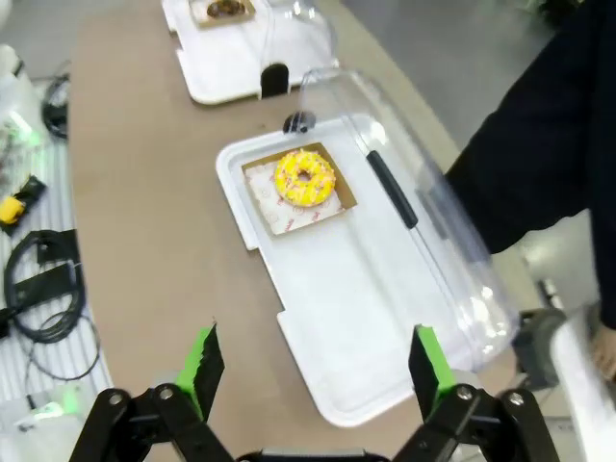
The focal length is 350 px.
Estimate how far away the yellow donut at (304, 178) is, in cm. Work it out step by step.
Actual span ≈ 9.4 cm
Opposite edges: (282, 157), (325, 200)
Apparent span = sqrt((325 - 282)^2 + (200 - 157)^2) = 61 px
Distance from the camera = focal length * actual span / apparent span = 350 * 9.4 / 61 = 53.9 cm
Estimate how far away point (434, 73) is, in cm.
212.4
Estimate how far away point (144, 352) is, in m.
0.43
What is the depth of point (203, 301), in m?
0.47
